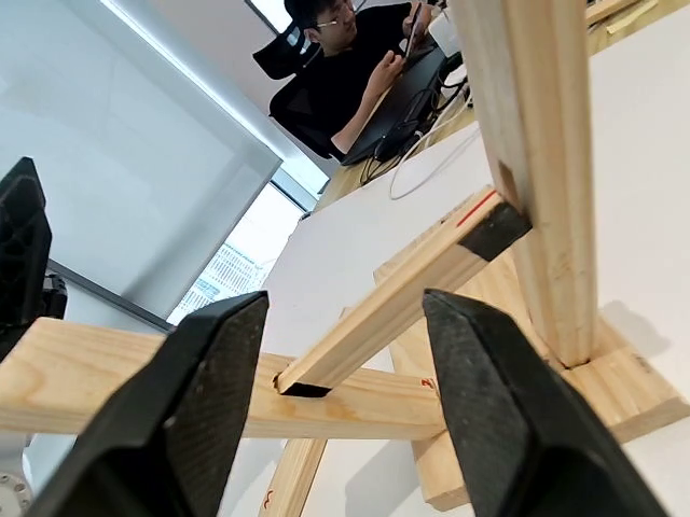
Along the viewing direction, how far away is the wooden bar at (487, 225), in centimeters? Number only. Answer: 11.0
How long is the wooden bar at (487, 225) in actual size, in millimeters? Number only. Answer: 119
